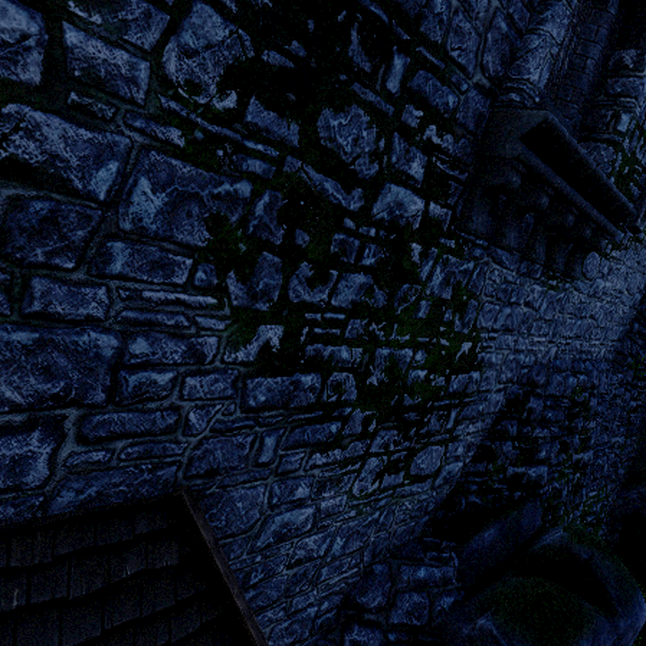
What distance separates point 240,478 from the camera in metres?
4.34

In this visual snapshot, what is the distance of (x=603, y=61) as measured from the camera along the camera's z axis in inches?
272

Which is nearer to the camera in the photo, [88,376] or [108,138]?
[108,138]

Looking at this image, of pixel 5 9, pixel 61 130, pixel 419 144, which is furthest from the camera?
pixel 419 144

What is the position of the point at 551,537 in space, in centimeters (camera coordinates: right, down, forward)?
(387, 359, 838)

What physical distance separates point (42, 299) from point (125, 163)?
3.01ft

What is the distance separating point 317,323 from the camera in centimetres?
423

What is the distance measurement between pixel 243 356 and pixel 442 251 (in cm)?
265

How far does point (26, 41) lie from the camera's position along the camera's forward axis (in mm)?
2052

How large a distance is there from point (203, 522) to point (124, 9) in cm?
369

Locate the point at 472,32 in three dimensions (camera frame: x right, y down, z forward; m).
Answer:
(1.41, -2.75, 4.11)

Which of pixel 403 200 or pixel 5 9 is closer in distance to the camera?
pixel 5 9

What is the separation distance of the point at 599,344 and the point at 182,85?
1137cm

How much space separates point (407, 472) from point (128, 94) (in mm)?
5817

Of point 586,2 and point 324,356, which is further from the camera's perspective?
point 586,2

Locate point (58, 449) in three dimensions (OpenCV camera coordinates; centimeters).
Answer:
(-171, 80, 304)

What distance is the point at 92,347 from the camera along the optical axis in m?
2.91

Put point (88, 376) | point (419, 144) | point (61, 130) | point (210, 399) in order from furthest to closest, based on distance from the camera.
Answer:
point (419, 144)
point (210, 399)
point (88, 376)
point (61, 130)

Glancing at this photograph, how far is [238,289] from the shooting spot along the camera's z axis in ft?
11.4

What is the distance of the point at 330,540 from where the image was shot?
588 cm

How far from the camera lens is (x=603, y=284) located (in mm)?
9665

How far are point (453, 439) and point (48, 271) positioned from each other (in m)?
6.28

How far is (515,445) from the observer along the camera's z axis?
28.5ft
